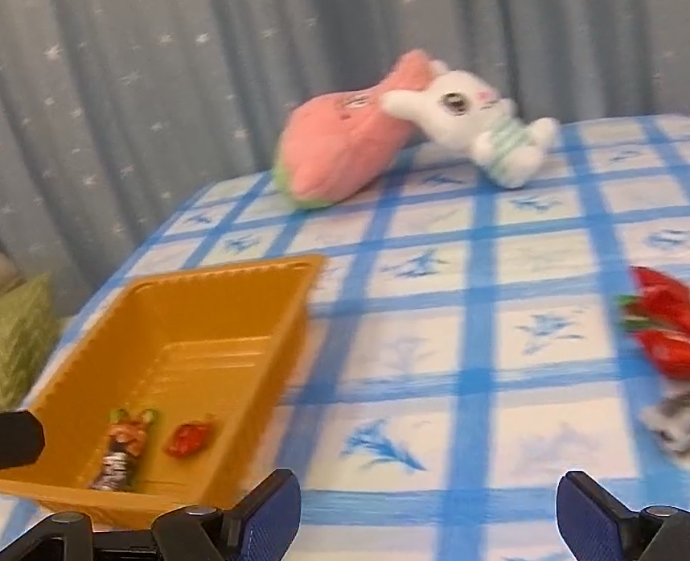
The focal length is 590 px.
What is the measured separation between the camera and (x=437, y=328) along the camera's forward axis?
1.573 feet

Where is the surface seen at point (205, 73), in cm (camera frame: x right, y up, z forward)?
(-23.8, 34.4, 94.5)

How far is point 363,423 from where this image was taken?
0.409 metres

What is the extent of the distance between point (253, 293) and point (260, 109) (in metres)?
0.542

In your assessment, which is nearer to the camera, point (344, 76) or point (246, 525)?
point (246, 525)

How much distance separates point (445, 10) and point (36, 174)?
89.4 cm

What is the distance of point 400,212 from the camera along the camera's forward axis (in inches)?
27.17

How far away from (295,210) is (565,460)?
1.749 feet

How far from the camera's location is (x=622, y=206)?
569 mm

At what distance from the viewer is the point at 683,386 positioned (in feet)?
1.131

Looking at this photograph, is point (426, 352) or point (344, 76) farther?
point (344, 76)

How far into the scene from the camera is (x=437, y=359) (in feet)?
1.465

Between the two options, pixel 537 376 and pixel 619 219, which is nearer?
pixel 537 376

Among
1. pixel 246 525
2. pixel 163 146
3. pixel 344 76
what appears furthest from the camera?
pixel 163 146

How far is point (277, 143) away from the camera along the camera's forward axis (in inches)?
39.34

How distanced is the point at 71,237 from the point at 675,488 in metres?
1.255

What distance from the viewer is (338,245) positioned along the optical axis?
2.149 ft

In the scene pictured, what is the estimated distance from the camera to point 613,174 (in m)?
0.639

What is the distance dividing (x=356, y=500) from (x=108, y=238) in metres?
0.962

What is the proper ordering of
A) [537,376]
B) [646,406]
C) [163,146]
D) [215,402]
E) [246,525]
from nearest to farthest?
[246,525]
[646,406]
[537,376]
[215,402]
[163,146]

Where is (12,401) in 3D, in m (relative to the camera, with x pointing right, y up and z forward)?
(-0.590, -0.193, 0.926)

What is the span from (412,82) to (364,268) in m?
0.233

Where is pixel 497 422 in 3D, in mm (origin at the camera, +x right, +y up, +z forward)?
(98, -92, 373)
